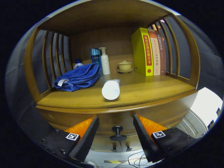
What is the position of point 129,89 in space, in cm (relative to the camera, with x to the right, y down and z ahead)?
(4.7, 1.6, 20.5)

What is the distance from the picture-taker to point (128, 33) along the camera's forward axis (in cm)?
38.8

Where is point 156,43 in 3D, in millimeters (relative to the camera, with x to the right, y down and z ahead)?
(199, -214, 258)

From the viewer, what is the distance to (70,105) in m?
0.153

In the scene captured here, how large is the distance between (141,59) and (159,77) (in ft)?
0.422

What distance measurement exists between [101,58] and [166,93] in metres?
0.373

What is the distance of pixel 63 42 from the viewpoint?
323mm

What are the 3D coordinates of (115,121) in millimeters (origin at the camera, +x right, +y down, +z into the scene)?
(7, 92, 144)

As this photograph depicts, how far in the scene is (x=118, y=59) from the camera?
0.454 meters

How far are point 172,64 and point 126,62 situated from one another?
0.771 ft

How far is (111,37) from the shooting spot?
0.402 m

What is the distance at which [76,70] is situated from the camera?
27.0cm

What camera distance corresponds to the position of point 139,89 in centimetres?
19.7

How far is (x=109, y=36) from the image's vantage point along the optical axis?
39.8 cm

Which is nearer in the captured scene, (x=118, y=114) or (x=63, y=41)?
(x=118, y=114)

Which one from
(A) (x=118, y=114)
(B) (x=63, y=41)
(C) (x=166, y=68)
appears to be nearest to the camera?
(A) (x=118, y=114)

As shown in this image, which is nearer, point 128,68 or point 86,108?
point 86,108

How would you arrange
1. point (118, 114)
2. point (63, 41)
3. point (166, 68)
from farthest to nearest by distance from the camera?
point (63, 41) → point (166, 68) → point (118, 114)

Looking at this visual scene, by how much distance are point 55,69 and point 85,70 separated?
0.597ft

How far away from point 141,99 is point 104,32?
19.66 inches

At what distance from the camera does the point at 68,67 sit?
0.418 m

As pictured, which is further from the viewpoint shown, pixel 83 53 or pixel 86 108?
pixel 83 53

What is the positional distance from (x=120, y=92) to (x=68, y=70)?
0.395m
